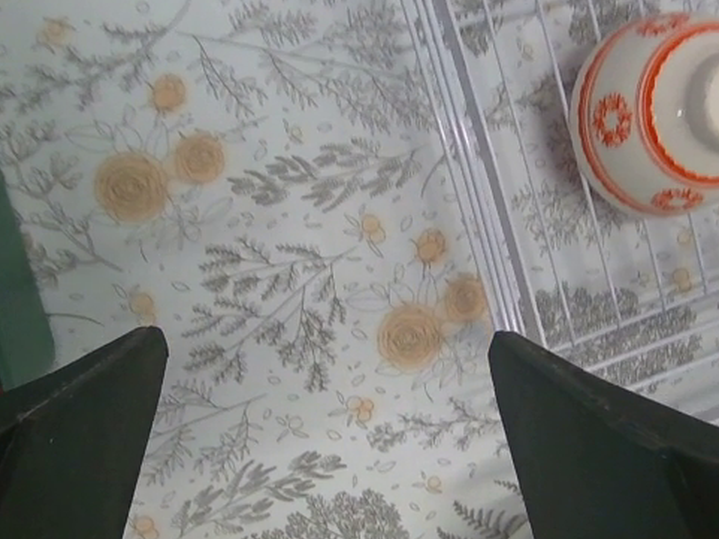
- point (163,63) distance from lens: 12.5 inches
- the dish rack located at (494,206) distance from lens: 14.0 inches
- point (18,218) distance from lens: 12.3 inches
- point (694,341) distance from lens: 15.2 inches
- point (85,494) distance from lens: 4.0 inches
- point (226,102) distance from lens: 12.8 inches
